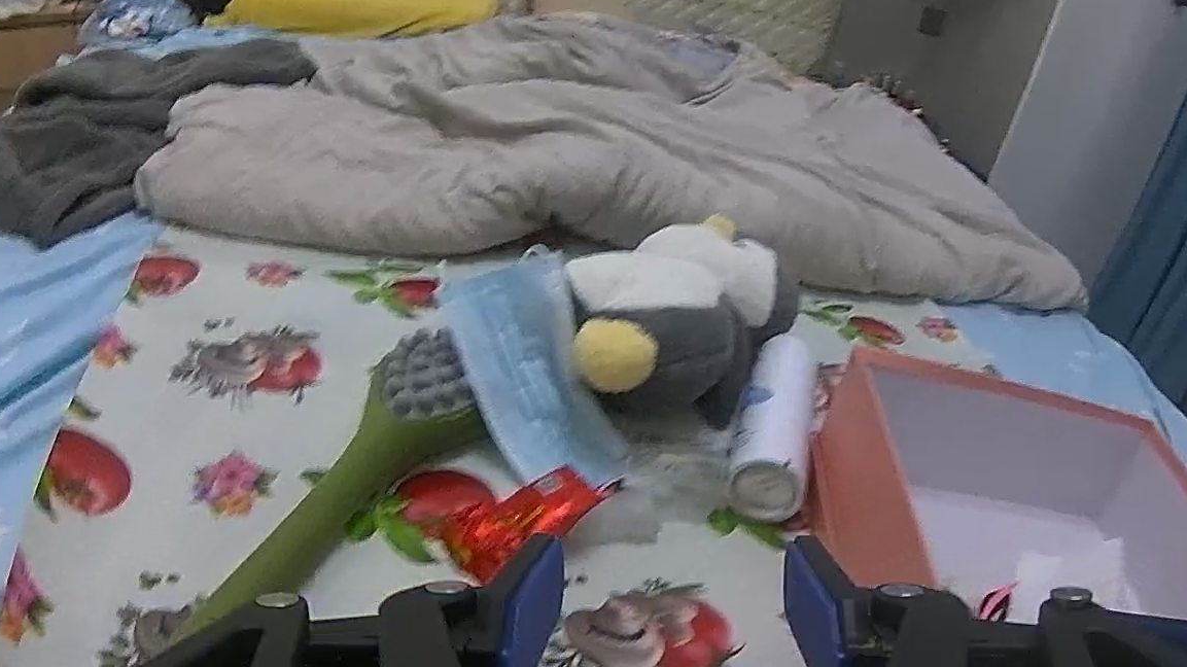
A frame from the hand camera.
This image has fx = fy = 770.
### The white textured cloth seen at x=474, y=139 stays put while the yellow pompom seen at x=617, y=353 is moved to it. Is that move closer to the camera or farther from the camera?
farther

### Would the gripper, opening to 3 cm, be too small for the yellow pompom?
yep

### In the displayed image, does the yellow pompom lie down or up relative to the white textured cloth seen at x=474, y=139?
down

